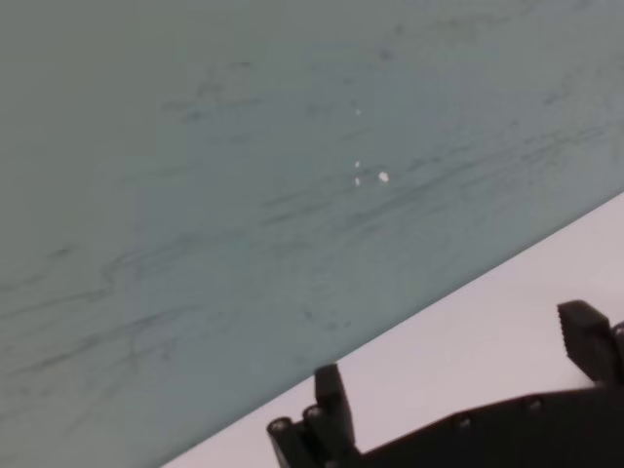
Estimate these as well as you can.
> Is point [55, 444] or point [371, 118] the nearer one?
point [55, 444]
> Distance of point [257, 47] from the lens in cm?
42
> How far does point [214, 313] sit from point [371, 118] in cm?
20
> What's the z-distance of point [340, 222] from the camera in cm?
47
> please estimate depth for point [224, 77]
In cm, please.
41
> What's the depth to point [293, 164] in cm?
45
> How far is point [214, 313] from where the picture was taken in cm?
42
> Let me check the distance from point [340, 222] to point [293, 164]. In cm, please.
6
